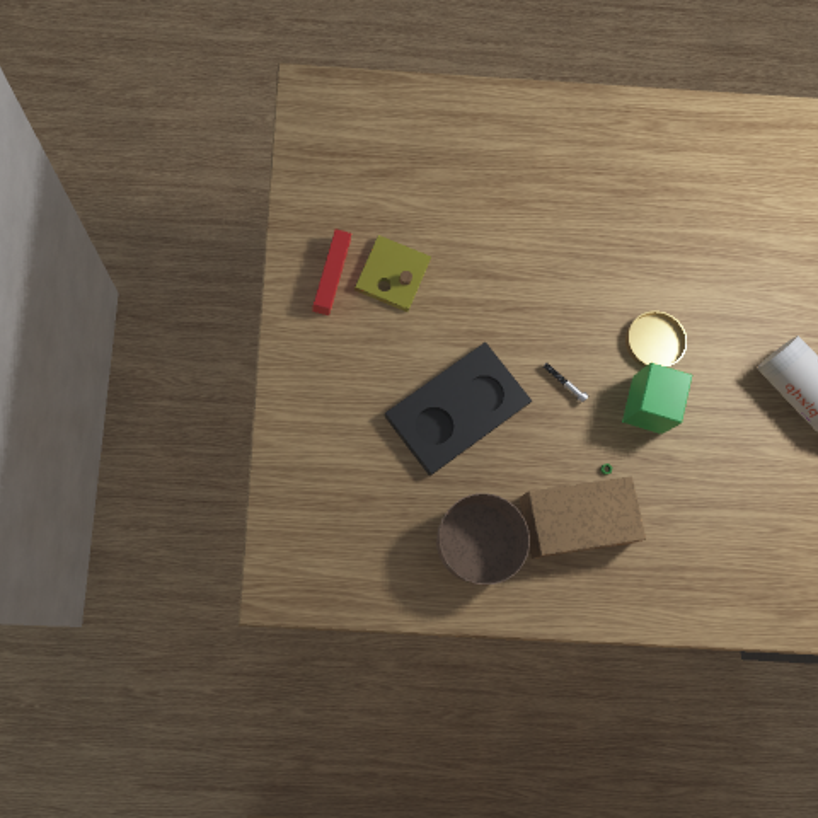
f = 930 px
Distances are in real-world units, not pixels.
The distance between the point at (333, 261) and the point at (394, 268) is 6.3 cm.
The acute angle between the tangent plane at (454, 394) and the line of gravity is 90 deg.
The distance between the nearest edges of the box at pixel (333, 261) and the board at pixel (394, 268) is 1.7 cm.
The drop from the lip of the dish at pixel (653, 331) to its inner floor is 0.8 cm.
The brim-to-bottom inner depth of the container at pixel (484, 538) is 3.8 cm.
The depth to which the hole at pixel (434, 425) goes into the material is 1.2 cm.
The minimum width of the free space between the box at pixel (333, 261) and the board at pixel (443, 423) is 11.3 cm.
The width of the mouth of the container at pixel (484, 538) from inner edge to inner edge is 8.0 cm.
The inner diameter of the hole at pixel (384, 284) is 1.5 cm.
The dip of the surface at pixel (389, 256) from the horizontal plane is 0 deg.
